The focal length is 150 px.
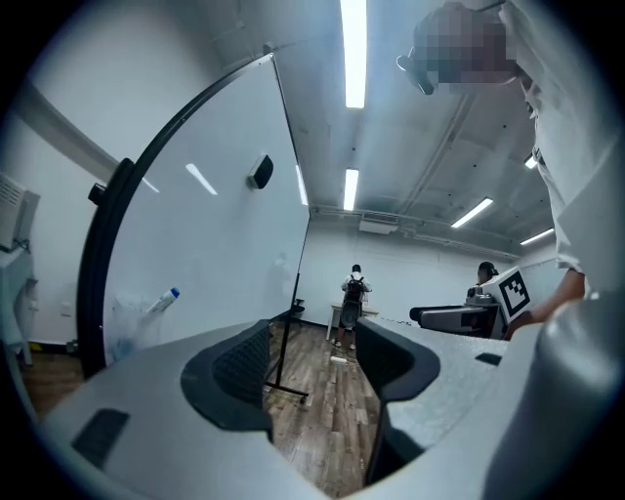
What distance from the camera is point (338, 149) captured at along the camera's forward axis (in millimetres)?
2381

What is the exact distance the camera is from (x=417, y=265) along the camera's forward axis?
3859 mm

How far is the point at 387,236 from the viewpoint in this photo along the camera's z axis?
4.242 metres

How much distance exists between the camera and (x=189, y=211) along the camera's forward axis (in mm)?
231

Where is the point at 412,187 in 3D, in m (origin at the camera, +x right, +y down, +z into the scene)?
(2.224, -1.387, 2.798)

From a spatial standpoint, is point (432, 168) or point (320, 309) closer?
point (432, 168)

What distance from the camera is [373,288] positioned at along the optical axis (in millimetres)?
3899

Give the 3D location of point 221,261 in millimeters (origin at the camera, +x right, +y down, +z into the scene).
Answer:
(-230, 31, 333)

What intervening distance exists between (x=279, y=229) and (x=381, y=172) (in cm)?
294.3

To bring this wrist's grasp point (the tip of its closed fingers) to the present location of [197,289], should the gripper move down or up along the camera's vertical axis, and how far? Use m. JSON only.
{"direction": "down", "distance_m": 0.035}

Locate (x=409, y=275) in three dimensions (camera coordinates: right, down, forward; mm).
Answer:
(2809, 790, 3819)

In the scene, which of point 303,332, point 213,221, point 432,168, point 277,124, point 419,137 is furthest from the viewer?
point 303,332

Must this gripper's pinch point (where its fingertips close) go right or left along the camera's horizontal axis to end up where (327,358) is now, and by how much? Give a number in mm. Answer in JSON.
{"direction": "right", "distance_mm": 218}

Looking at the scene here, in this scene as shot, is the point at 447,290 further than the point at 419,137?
Yes

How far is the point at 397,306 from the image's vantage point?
3.647m

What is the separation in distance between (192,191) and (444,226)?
18.276 ft

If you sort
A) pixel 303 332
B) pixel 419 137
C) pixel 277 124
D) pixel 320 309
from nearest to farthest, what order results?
1. pixel 277 124
2. pixel 419 137
3. pixel 303 332
4. pixel 320 309

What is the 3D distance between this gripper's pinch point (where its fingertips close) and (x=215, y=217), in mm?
321

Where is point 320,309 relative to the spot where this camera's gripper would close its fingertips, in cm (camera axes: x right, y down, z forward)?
(20.6, 164.5, 385.9)

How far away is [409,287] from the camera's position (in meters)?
3.727

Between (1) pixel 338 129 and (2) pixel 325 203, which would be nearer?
(1) pixel 338 129

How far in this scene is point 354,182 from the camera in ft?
7.766

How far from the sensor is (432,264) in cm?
377.9

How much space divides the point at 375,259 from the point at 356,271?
1.455 metres

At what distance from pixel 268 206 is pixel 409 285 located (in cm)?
452.7

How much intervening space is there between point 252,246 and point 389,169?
123.89 inches

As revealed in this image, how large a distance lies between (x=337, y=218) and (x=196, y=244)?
4623 mm
